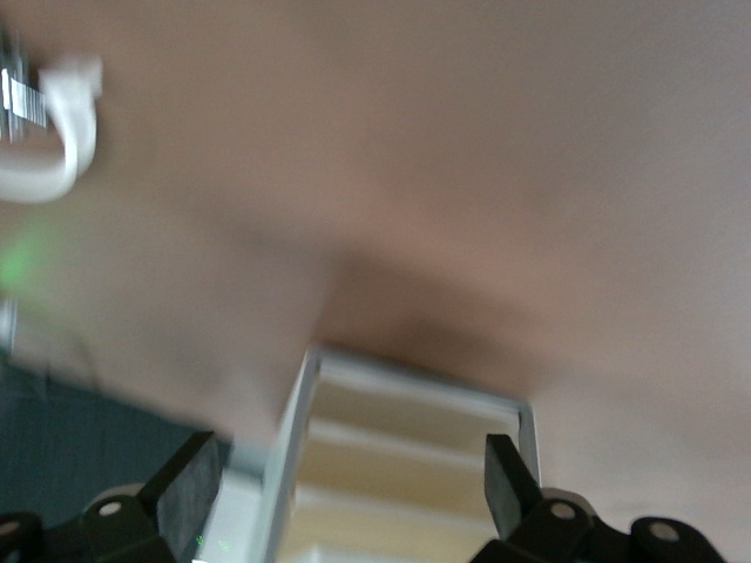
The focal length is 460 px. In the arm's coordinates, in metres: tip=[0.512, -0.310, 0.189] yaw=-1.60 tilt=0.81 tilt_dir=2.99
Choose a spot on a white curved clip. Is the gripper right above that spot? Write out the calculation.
White curved clip: pixel (68, 85)
Going straight down, the gripper lands at: (398, 148)
Offset right in the image ~ -0.190 m
Offset up in the image ~ 0.038 m
Image right, in the arm's axes = (cos(yaw), sin(yaw)) = (cos(-1.60), sin(-1.60)) = (-0.029, -1.000)
Image up, in the arm's axes = (-sin(yaw), cos(yaw)) = (1.000, -0.029)
Move = offset right * image right + offset up * image up = -0.190 * (-0.029, -1.000) + 0.038 * (1.000, -0.029) = (0.044, 0.189) m
Target = tip + move = (0.512, -0.310) + (0.044, 0.189) = (0.556, -0.121) m
Distance to move = sqrt(0.044**2 + 0.189**2) = 0.194 m
Lined up (within 0.02 m)? 0.194 >= 0.02, so no
